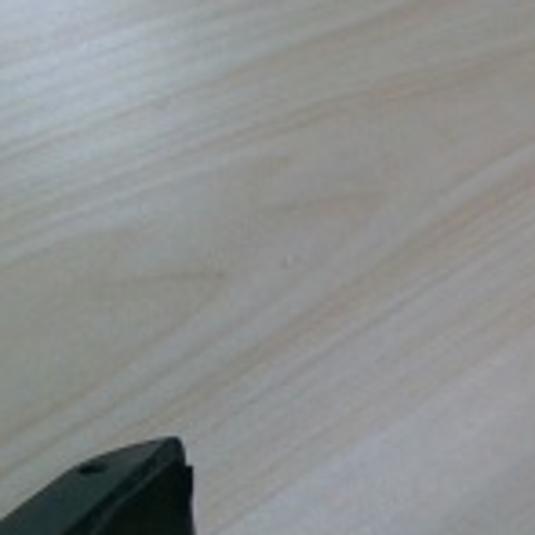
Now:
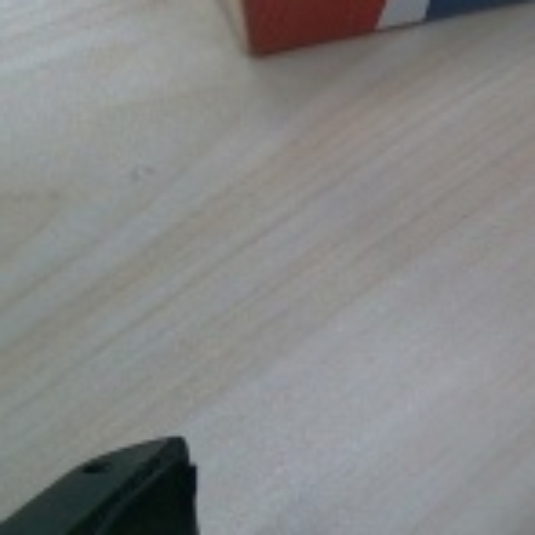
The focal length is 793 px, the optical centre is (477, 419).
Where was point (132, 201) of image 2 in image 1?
[283, 284]
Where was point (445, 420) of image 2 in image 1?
[531, 477]
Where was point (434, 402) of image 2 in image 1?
[522, 462]
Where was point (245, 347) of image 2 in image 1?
[370, 407]
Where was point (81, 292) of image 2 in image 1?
[241, 355]
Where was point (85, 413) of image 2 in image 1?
[241, 452]
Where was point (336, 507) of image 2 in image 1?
out of view
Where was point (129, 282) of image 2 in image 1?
[278, 348]
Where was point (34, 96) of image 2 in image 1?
[208, 195]
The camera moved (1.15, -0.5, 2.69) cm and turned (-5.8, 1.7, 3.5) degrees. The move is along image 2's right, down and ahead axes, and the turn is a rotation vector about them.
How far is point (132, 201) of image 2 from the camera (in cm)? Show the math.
Same point in image 1: (283, 284)
Lens distortion: small
Without the rotation = (283, 284) rotated by (5.8, -1.7, -3.5) degrees = (243, 212)
Shift in x = 243 - 132 = 111 px
Pixels from centre = 243 - 477 = -234 px
Depth = (focal length * move right - pixels from centre * move ahead) / shift = (793 * 1.15 - (-234) * 2.69) / 111 = (911.95 - (-629.46)) / 111 = 1541.41 / 111 = 13.9 cm
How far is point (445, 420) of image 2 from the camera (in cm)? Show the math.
Same point in image 1: (531, 477)
Lens distortion: small
Without the rotation = (531, 477) rotated by (5.8, -1.7, -3.5) degrees = (508, 394)
Shift in x = 508 - 445 = 63 px
Pixels from centre = 508 - 477 = 31 px
Depth = (focal length * move right - pixels from centre * move ahead) / shift = (793 * 1.15 - 31 * 2.69) / 63 = (911.95 - 83.39) / 63 = 828.56 / 63 = 13.2 cm
